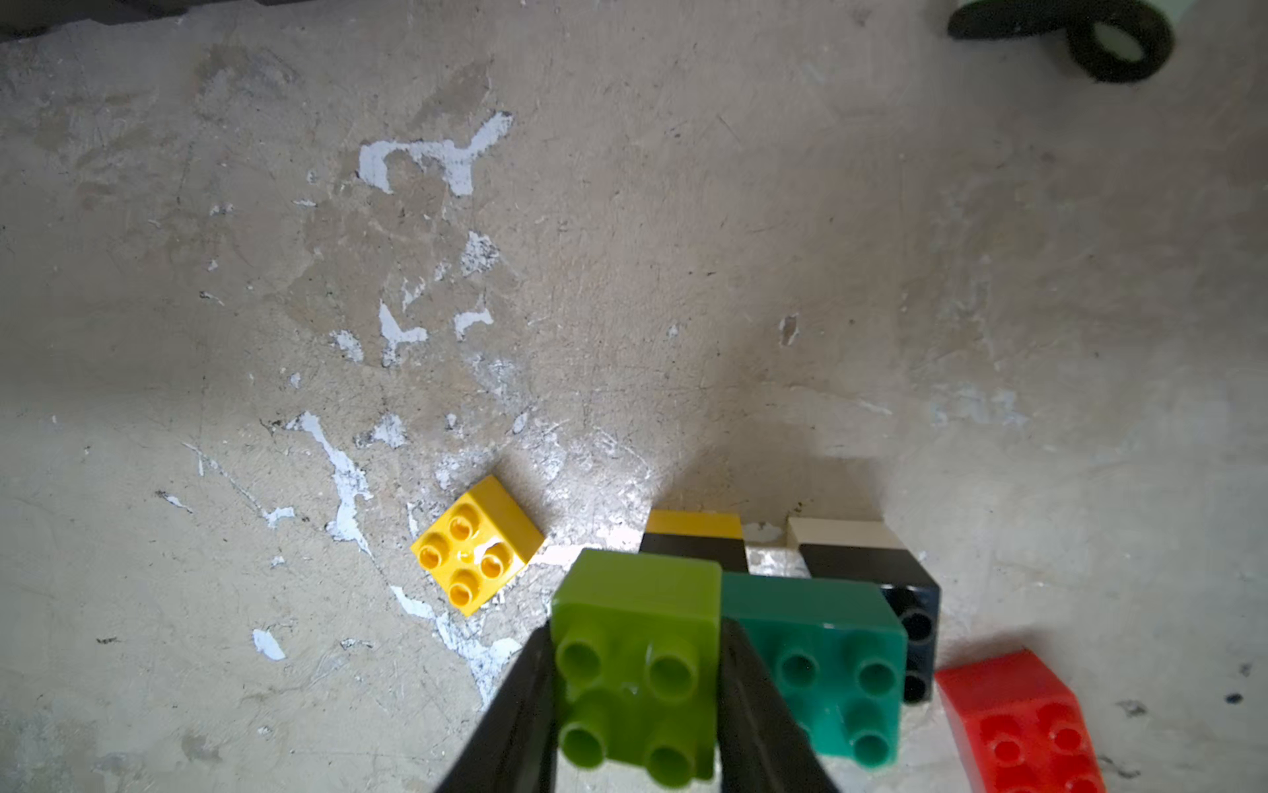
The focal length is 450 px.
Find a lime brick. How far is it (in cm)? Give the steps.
Position in the image: (636, 606)
Edges: (556, 665), (717, 671)
Apparent span = √((717 - 556)² + (671 - 665)²) = 161 px
Real span ≈ 2.9 cm
Depth = focal length × real span / apparent span = 450 × 2.9 / 161 = 8.1 cm
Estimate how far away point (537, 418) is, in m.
0.166
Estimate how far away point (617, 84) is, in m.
0.146
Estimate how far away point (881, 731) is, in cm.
9.5
